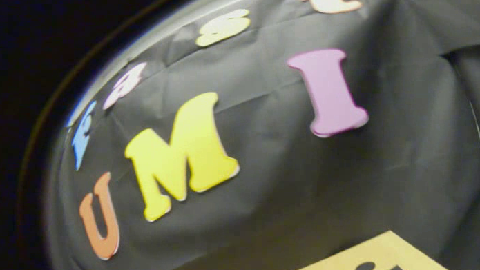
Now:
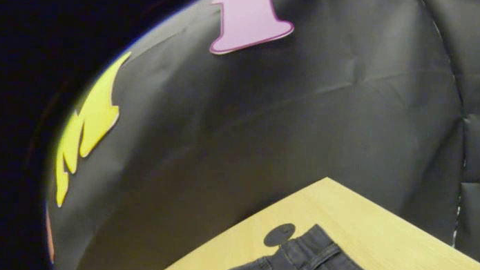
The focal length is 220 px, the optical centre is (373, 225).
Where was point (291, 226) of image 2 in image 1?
[372, 264]
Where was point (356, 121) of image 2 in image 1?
[413, 192]
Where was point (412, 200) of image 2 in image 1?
[448, 248]
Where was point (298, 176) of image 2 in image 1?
[372, 229]
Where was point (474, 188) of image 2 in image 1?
out of view
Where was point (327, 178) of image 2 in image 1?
[390, 231]
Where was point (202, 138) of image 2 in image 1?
[308, 198]
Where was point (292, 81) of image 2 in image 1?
[370, 162]
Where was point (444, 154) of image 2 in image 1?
[473, 213]
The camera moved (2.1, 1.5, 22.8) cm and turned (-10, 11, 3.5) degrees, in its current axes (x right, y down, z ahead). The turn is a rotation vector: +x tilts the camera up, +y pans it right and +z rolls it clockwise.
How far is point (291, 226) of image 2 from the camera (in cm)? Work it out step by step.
Same point in image 1: (372, 264)
Lens distortion: too large to triangulate
Estimated depth ≈ 31.7 cm
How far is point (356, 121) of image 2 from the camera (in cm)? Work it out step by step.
Same point in image 1: (413, 192)
Lens distortion: too large to triangulate
Estimated depth ≈ 41.3 cm
